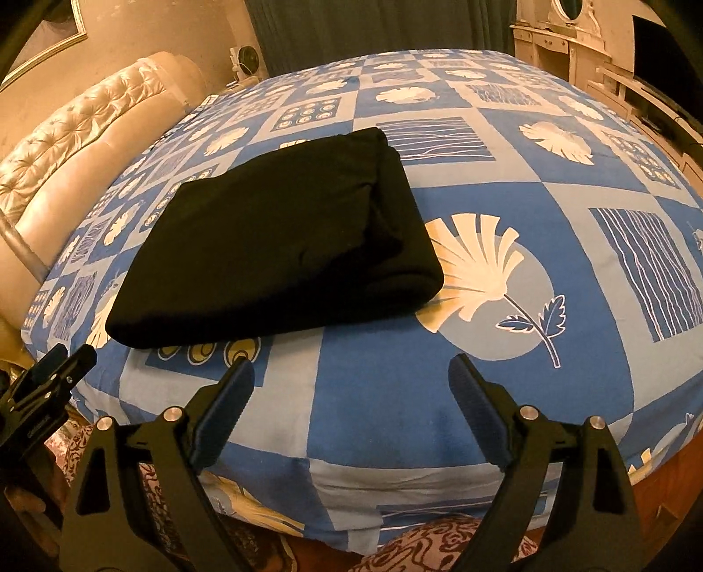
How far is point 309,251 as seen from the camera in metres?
0.164

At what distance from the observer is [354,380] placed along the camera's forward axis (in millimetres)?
161

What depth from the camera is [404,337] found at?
0.567 ft

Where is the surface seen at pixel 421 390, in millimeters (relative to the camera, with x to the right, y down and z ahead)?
(41, 63, 148)

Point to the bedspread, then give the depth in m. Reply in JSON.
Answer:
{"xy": [483, 211], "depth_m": 0.225}

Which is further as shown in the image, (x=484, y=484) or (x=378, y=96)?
(x=378, y=96)

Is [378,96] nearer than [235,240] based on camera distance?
No

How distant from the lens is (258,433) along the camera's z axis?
0.149 m

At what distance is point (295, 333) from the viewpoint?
19.2 cm

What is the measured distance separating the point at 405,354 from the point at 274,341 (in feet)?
0.313

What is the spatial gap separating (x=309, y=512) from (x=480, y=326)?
181 millimetres

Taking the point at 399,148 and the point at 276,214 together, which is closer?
the point at 276,214

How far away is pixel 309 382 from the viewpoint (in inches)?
6.53

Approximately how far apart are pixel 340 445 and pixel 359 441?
0.011 metres

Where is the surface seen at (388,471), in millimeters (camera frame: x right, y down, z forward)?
(20, 105, 125)

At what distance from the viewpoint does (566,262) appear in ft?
0.567

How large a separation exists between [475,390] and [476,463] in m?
0.074

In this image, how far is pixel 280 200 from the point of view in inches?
8.06
